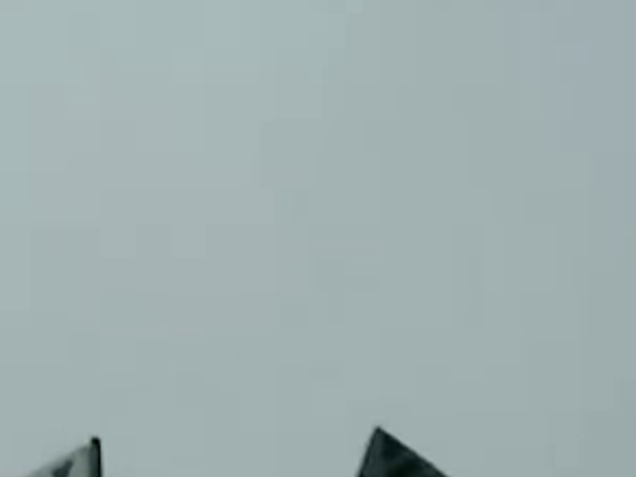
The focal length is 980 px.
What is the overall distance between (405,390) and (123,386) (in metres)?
0.121

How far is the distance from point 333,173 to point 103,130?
0.095 meters

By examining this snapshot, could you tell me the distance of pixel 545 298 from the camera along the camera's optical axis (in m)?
0.418

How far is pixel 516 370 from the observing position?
42.4 centimetres

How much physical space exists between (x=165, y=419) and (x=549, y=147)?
19.5 cm

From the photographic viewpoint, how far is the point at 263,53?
394 millimetres

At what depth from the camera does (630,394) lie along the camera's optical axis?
1.401ft

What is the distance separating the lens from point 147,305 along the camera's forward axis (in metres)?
0.413

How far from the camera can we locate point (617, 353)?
1.388ft

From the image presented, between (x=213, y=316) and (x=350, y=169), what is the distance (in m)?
0.084

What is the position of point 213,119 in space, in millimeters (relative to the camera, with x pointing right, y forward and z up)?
(-42, 398, 48)

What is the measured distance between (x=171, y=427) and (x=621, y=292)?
7.70 inches

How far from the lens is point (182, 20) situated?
0.390 metres

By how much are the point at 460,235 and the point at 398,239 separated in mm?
24

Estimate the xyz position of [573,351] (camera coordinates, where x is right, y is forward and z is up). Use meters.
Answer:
(0.105, 0.423, -0.047)

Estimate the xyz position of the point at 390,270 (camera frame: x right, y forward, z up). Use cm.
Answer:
(3.0, 41.4, -1.3)

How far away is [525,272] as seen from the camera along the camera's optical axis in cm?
41.5

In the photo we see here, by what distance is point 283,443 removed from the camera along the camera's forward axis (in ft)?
1.406
